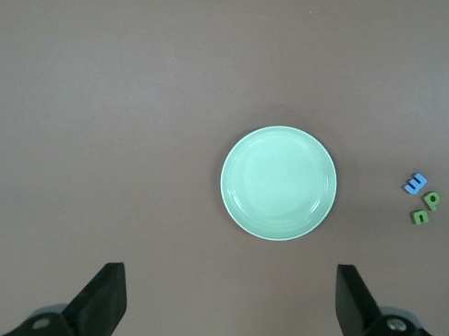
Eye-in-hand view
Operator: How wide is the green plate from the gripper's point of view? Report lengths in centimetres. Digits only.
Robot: 20.2
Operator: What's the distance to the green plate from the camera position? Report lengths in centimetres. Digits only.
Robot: 63.9
